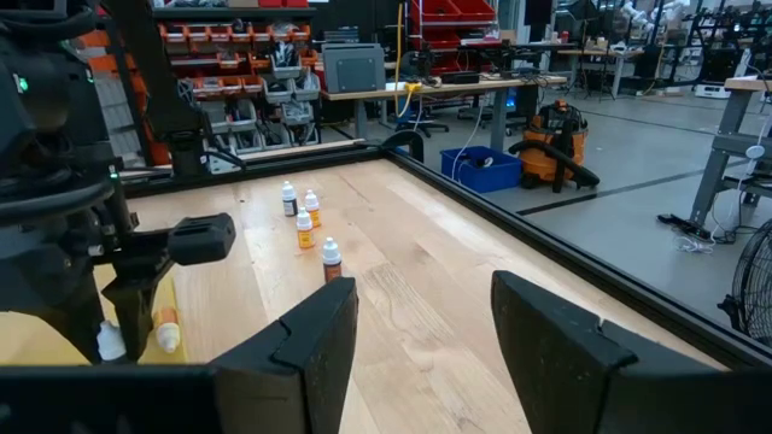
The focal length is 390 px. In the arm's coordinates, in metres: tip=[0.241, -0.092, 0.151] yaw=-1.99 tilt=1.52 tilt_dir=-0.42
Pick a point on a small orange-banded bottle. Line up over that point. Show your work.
Small orange-banded bottle: at (304, 218)
Where the gripper would land: below the image
Error right in the image ≈ -0.112 m
Error up in the image ≈ 0.333 m
Image right, in the arm's axes = (cos(yaw), sin(yaw)) = (cos(-1.99), sin(-1.99)) = (-0.407, -0.913)
Image up, in the arm's axes = (-sin(yaw), cos(yaw)) = (0.913, -0.407)
Move = error right · image right + error up · image up = -0.112 · (-0.407, -0.913) + 0.333 · (0.913, -0.407) = (0.350, -0.033) m
Target = tip + move = (0.241, -0.092) + (0.350, -0.033) = (0.591, -0.125) m
Length of the move = √(0.350² + (-0.033)²) = 0.352 m
Lined up already (within 0.02 m)? 0.352 ≥ 0.02, so no
